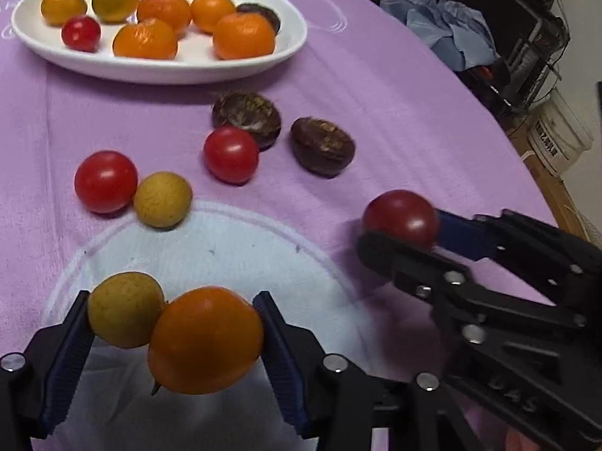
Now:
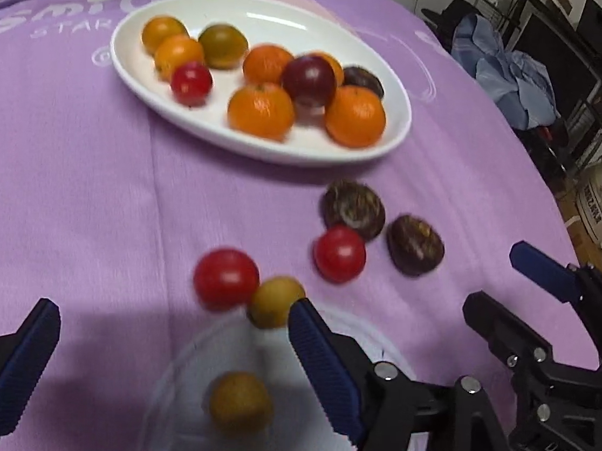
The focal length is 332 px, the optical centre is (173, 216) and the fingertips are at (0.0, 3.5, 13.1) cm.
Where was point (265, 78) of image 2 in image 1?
[149, 16]
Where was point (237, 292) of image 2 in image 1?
[115, 188]
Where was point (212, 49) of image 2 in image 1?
[105, 5]
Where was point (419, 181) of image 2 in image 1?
[327, 96]
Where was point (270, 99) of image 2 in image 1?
[150, 29]
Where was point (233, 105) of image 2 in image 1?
[117, 39]
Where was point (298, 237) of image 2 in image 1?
[188, 147]
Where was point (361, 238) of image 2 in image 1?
[251, 136]
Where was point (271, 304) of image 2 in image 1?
[151, 196]
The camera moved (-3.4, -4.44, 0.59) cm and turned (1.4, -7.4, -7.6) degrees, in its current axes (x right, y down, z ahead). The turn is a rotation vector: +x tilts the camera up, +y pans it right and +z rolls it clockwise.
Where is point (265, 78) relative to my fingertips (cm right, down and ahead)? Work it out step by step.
Same point in image 1: (149, 16)
Lens distortion: too large to triangulate
Estimated depth ≈ 22.0 cm
Right of the camera ≈ 6.7 cm
Down from the camera ≈ -10.0 cm
Offset = (right, down, depth) − fingertips = (6.7, -10.0, 22.0) − (0.0, 3.5, 13.1) = (6.7, -13.5, 8.9) cm
Between the fingers? no
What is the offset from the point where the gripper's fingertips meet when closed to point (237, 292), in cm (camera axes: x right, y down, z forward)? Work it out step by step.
Same point in image 1: (115, 188)
Lens distortion: small
Corrected for the turn = (115, 188) rotated by (-1.4, 7.4, 7.6) degrees = (162, 192)
Parallax in y = 192 − 292 = -100 px
Pixels from centre = 192 − 216 = -24 px
Depth = (focal length × move down − pixels from centre × move ahead) ÷ parallax = (332 × (-4.44) − (-24) × 0.59) ÷ (-100) = (-1474.08 − (-14.16)) ÷ (-100) = -1459.92 ÷ (-100) = 14.6 cm
Right of the camera = (x − centre x) × depth ÷ focal length = (237 − 173) × 14.6 ÷ 332 = 2.8 cm
Down from the camera = (y − centre y) × depth ÷ focal length = (292 − 216) × 14.6 ÷ 332 = 3.3 cm
Offset = (right, down, depth) − fingertips = (2.8, 3.3, 14.6) − (0.0, 3.5, 13.1) = (2.8, -0.2, 1.5) cm
Between the fingers? maybe
